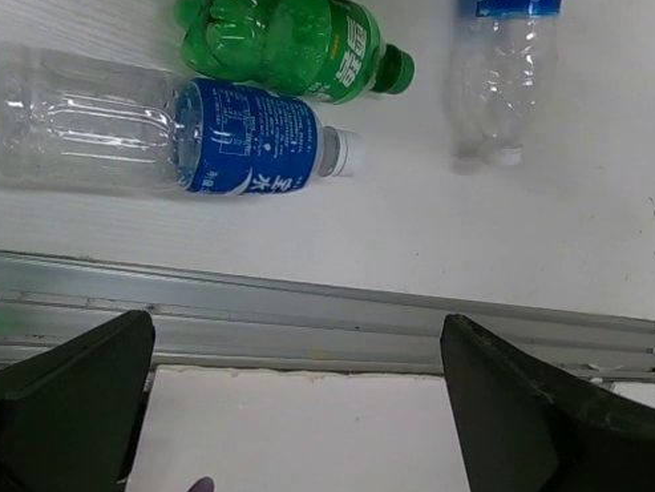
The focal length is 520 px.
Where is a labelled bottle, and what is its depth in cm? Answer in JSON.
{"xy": [81, 121], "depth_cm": 25.8}
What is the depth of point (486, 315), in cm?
52.5
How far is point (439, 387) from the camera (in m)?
0.515
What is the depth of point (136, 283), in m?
0.343
